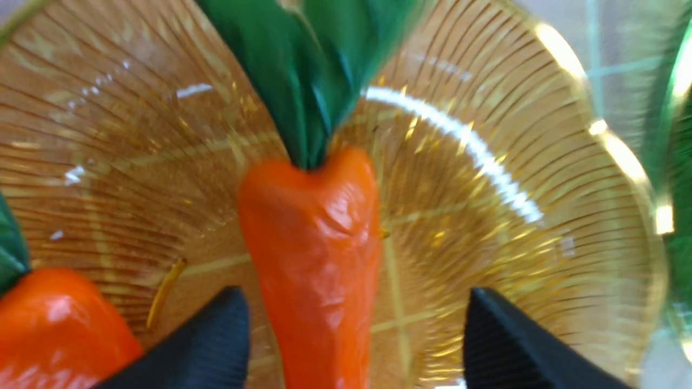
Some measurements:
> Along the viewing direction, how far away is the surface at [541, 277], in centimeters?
That's 19.0 cm.
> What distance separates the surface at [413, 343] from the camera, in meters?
Looks like 0.188 m.
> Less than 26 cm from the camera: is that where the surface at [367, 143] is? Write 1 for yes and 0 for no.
1
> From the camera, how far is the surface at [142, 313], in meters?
Its depth is about 0.159 m.
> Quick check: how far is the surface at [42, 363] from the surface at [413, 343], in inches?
About 4.8 in.
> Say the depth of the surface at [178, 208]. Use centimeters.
Its depth is about 15.5 cm.
